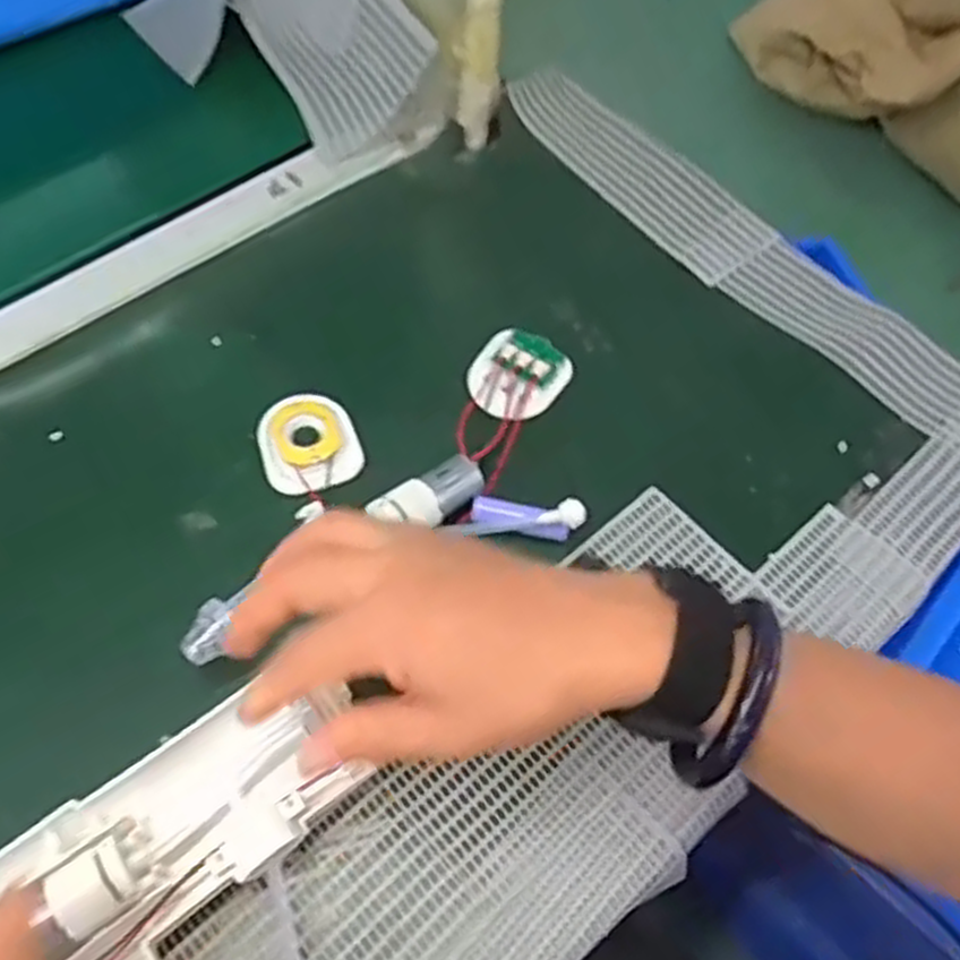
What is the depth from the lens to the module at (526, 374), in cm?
51.2
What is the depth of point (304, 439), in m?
0.48
